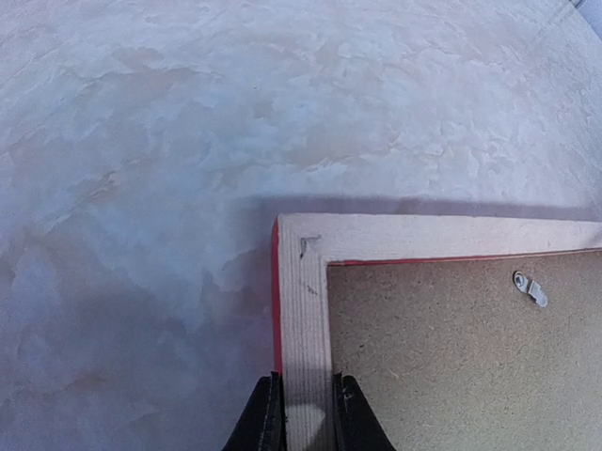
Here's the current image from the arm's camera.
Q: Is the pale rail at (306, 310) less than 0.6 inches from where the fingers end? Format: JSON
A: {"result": false}
